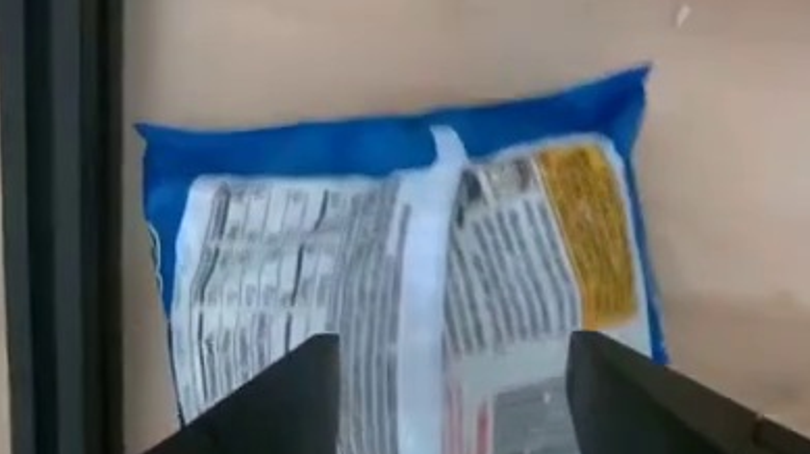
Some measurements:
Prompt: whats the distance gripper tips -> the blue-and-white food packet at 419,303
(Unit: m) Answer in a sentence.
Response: The straight-line distance between the gripper tips and the blue-and-white food packet at 419,303 is 0.022 m.

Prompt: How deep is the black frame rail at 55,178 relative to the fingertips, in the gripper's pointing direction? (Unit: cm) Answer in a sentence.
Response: Looking down the gripper's axis, the fingertips are behind the black frame rail at 55,178 by 5.4 cm.

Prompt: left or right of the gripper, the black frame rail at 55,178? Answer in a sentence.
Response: In the photo, the black frame rail at 55,178 is found to the left of the gripper.

